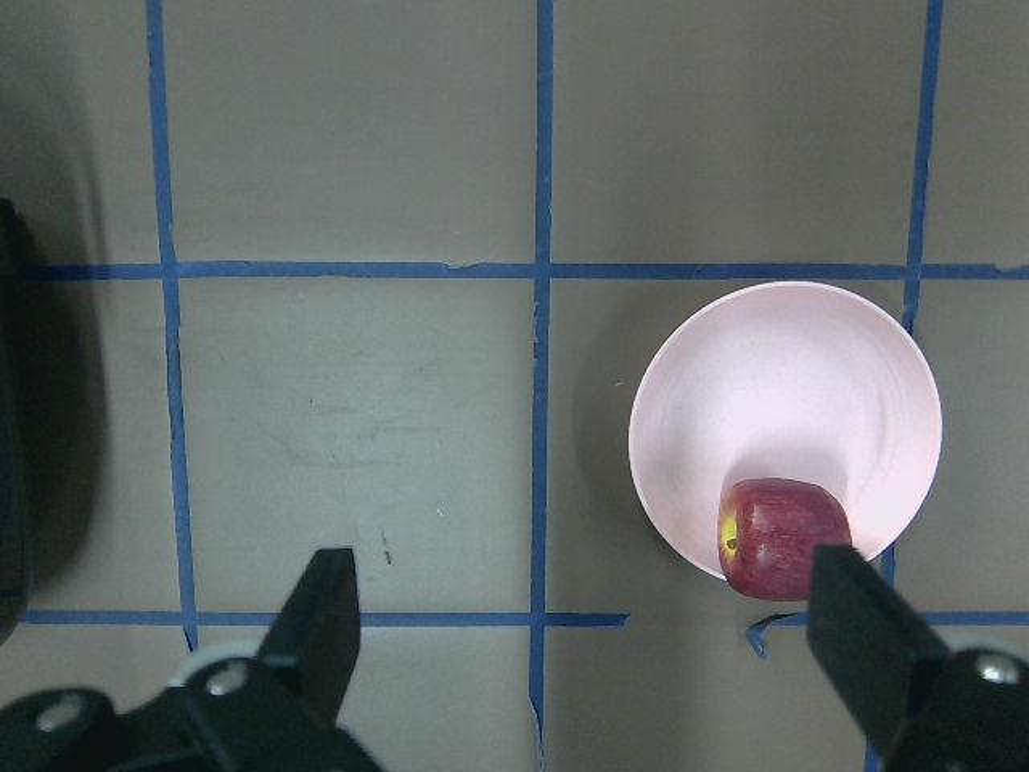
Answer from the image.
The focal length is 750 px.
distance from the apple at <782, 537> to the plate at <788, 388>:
10.9 cm
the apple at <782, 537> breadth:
7.5 cm
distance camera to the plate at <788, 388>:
49.2 cm
